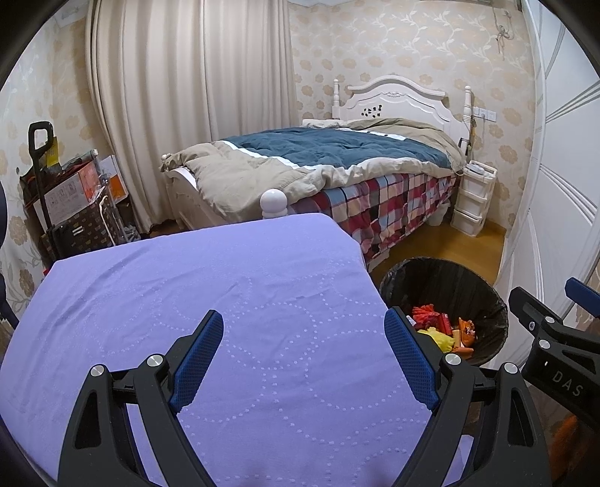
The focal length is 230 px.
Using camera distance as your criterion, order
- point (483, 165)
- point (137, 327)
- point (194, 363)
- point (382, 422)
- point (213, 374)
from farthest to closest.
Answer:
point (483, 165)
point (137, 327)
point (213, 374)
point (382, 422)
point (194, 363)

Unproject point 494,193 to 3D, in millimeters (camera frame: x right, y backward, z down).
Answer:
(1715, -1472, -525)

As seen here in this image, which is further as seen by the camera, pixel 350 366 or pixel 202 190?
pixel 202 190

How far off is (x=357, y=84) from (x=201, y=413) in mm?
2829

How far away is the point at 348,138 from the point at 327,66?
5.641 ft

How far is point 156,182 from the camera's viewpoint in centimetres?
163.2

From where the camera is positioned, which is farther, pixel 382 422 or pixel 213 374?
pixel 213 374

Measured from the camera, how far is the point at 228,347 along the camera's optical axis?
0.23 m

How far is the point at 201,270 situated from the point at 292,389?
0.24 meters

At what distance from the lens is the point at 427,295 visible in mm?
470

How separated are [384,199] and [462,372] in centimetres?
87.1

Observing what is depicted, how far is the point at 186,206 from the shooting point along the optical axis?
133.1cm

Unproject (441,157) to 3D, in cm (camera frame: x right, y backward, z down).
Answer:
(86.3, -116.0, -58.8)

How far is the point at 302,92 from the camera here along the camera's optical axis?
225.0 centimetres

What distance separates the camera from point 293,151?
85.0 centimetres

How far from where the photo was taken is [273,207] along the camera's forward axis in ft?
1.58

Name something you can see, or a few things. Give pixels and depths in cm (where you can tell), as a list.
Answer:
- bin (488,296): 35.8 cm
- trash (446,330)
- purple cloth (188,300): 28.8 cm

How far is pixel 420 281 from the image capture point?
465 millimetres
